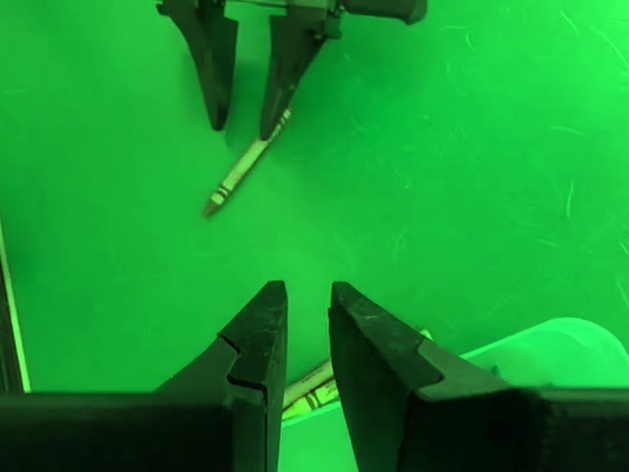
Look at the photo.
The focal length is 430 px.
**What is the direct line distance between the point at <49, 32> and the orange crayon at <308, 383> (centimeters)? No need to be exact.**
35

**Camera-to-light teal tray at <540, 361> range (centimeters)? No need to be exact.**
23

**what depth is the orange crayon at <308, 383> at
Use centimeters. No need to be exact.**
24

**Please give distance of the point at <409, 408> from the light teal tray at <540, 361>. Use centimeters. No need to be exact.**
20

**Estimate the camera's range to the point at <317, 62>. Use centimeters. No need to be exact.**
29

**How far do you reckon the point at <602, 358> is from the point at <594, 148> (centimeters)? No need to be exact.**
13

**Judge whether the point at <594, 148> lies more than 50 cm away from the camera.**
Nope

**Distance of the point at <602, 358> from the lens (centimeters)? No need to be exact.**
18

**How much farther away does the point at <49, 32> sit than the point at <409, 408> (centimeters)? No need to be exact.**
27

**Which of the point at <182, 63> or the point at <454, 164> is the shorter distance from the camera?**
point at <454, 164>

